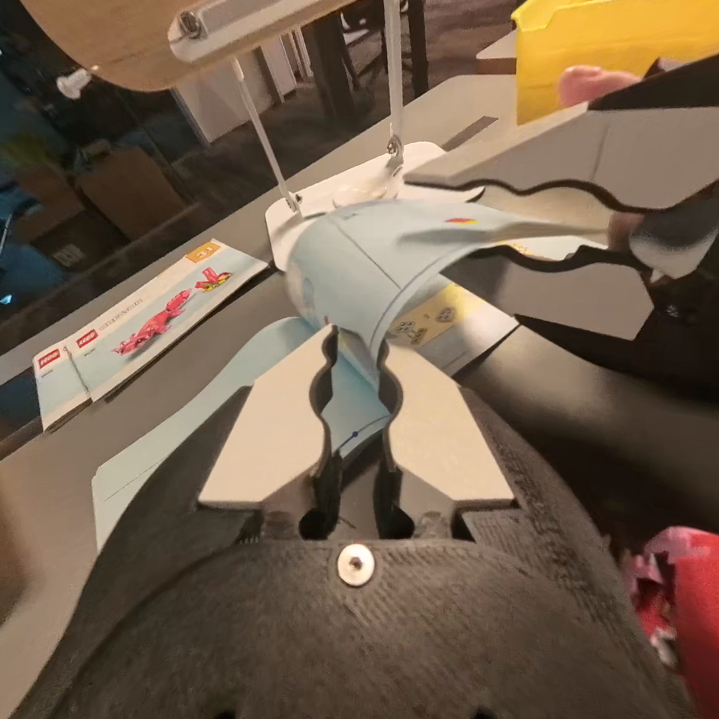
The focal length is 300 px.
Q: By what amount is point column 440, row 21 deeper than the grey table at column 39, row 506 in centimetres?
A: Roughly 300.1 centimeters
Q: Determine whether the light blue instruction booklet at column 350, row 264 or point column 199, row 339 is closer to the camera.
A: The light blue instruction booklet at column 350, row 264
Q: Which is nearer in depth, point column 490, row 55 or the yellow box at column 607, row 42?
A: The yellow box at column 607, row 42
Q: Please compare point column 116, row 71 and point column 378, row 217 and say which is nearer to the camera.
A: Point column 378, row 217
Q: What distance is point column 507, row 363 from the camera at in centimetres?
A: Roughly 18.6 centimeters
